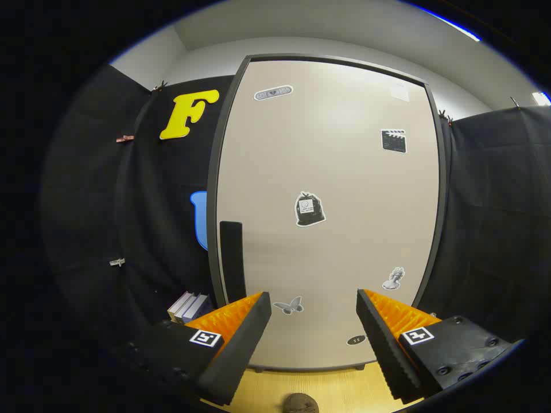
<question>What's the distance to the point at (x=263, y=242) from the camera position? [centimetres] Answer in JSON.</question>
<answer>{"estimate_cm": 26.3}</answer>
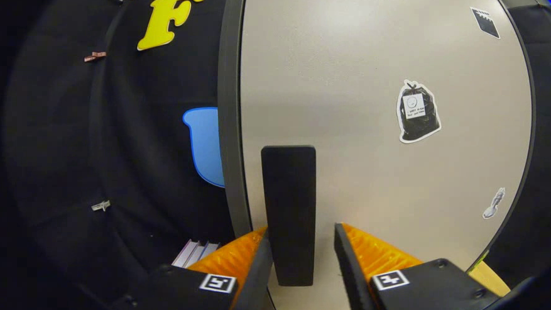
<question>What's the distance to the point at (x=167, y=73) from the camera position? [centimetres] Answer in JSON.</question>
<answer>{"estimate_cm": 58.3}</answer>
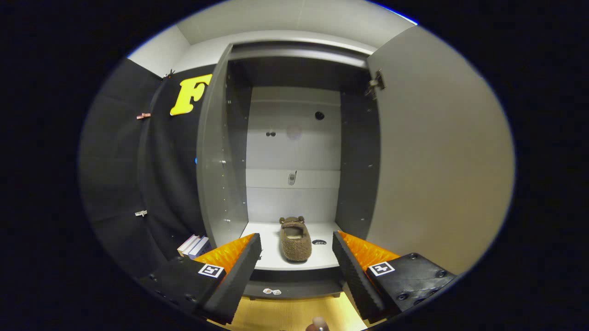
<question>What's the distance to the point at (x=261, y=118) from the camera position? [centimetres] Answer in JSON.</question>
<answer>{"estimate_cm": 49.2}</answer>
